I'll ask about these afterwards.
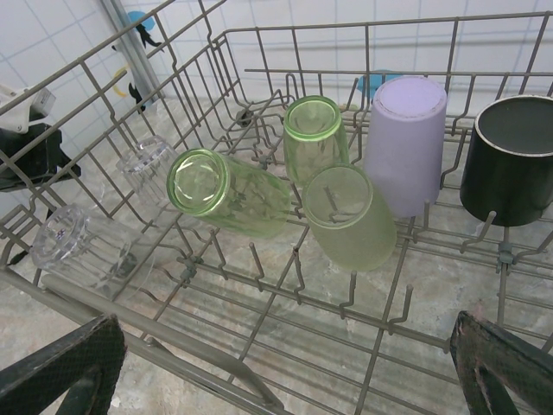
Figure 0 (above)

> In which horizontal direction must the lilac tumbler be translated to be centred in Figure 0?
left
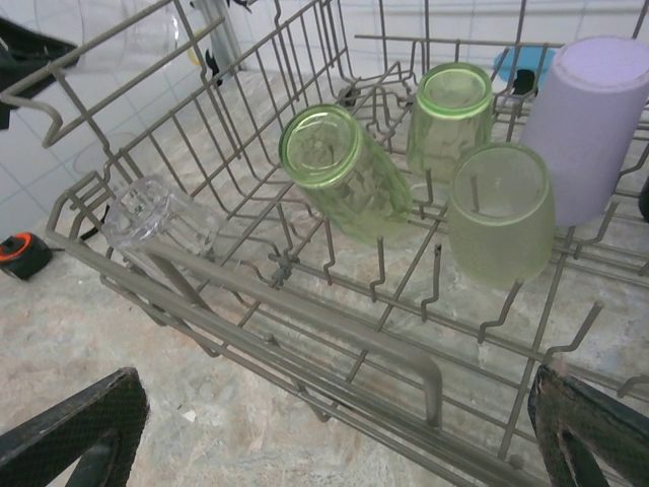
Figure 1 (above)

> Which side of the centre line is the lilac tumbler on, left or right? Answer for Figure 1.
right
